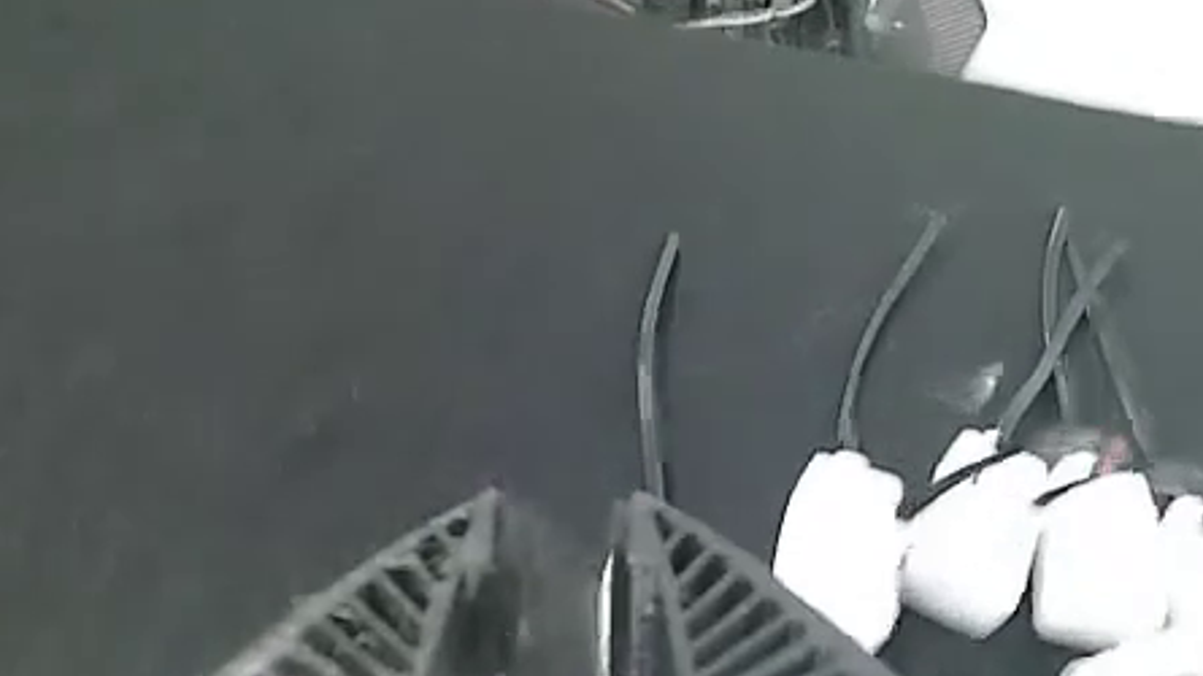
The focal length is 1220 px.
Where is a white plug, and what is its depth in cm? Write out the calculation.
Pixel: (836, 555)
Opposite edges: (777, 547), (901, 553)
Apparent size = √((901 - 777)² + (553 - 547)²) = 124 px
Physical size ≈ 3.3 cm
Distance = focal length · physical size / apparent size = 1220 · 3.3 / 124 = 32.5 cm
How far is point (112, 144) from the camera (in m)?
0.38
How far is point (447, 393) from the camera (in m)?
0.34
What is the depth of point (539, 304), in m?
0.37
